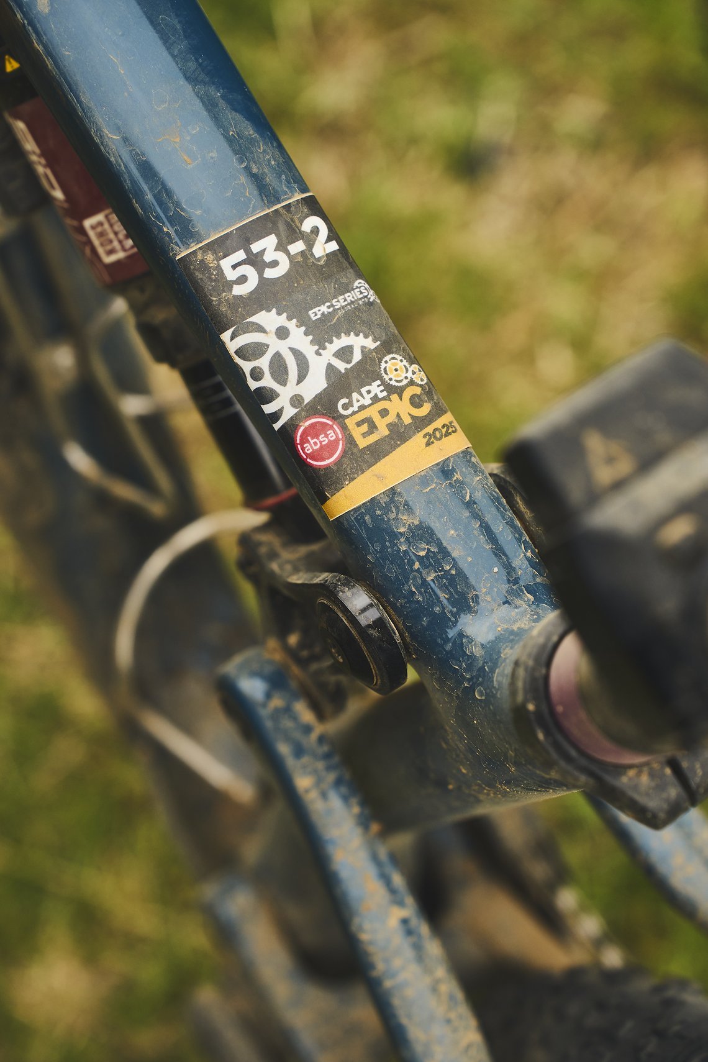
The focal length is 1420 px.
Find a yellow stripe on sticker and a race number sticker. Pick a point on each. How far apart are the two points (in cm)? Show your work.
Yellow stripe on sticker: pixel (400, 464), depth ≈ 38.1 cm
Race number sticker: pixel (320, 354), depth ≈ 37.9 cm
Gap across the image ≈ 3.6 cm
Depth gap = 38.1 − 37.9 = 0.2 cm
Total distance = √(gap across the image² + depth gap²) = √(3.6² + 0.2²) = 3.6 cm
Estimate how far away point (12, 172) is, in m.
0.44
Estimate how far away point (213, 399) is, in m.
0.43
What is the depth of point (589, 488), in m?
0.28
